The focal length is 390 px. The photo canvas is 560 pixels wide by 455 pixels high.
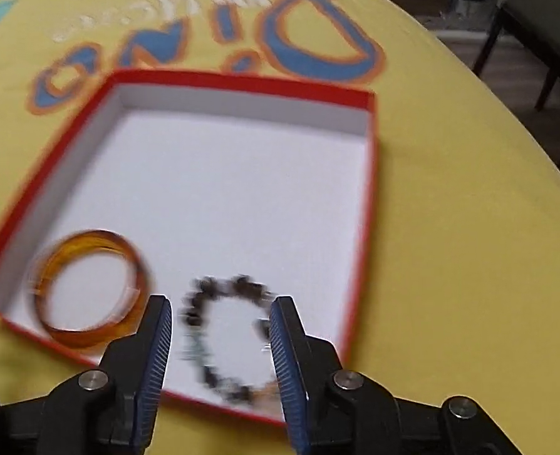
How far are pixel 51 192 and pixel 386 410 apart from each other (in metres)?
0.24

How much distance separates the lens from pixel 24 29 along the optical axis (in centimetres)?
41.7

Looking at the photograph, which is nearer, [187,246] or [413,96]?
[187,246]

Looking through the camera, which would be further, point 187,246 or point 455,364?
point 187,246

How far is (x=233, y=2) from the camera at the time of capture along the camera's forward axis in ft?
1.34

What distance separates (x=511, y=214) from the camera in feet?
0.77

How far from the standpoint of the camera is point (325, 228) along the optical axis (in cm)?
22.6

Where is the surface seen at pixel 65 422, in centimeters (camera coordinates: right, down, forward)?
(-3.8, 3.7, 5.7)

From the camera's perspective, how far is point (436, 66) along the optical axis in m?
0.35

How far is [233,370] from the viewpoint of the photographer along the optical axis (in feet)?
0.58

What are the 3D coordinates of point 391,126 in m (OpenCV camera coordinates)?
(0.086, -0.075, 0.278)

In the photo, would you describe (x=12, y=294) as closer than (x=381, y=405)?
No

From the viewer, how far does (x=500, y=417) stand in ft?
0.52

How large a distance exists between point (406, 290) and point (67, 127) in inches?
9.44

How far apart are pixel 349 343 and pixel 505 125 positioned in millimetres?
257

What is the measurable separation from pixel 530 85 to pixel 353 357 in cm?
156.5

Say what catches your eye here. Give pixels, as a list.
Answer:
- dark beaded bracelet (230, 344)
- amber bangle (92, 288)
- red-rimmed white box (364, 181)

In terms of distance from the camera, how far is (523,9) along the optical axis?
66.2cm
